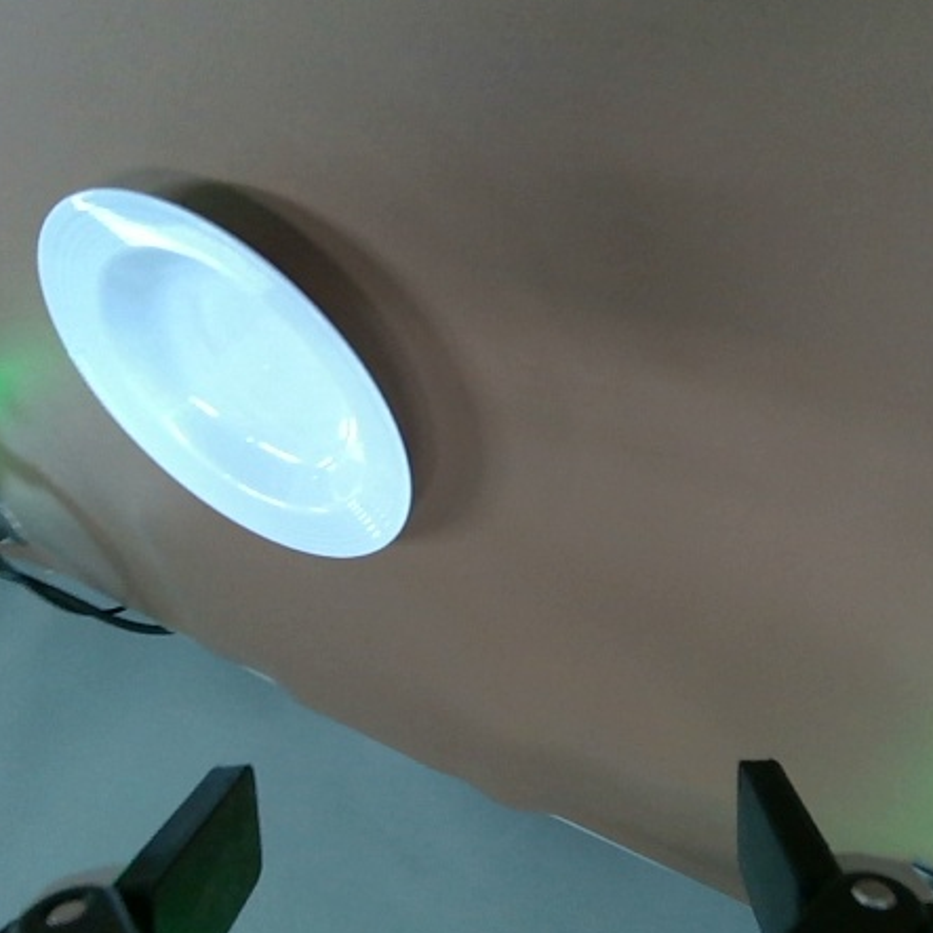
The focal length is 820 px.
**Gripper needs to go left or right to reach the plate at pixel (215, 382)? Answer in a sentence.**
For alignment with the plate at pixel (215, 382), the direction of travel is left.

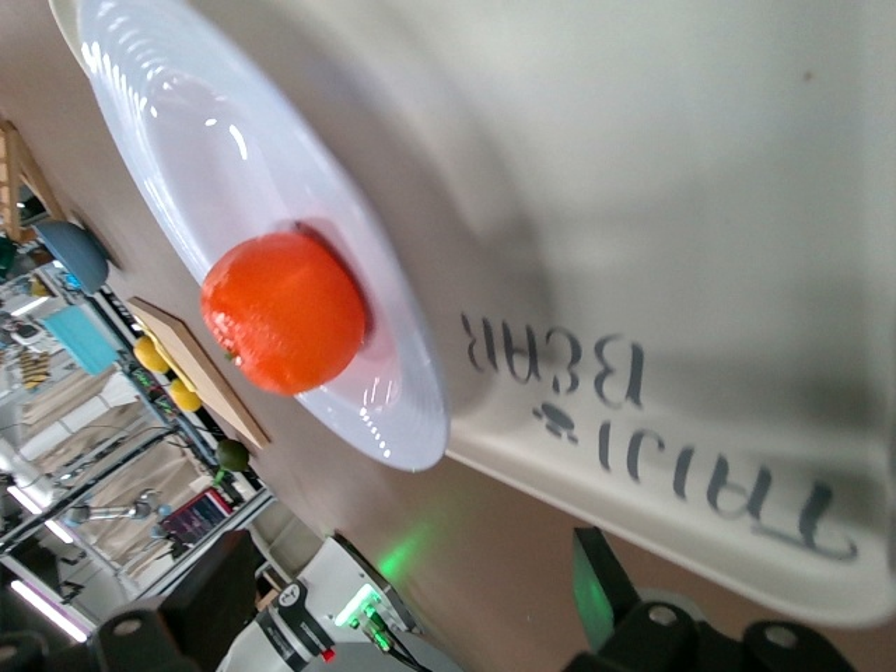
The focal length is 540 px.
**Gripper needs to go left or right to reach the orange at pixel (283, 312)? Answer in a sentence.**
For alignment with the orange at pixel (283, 312), the direction of travel is left.

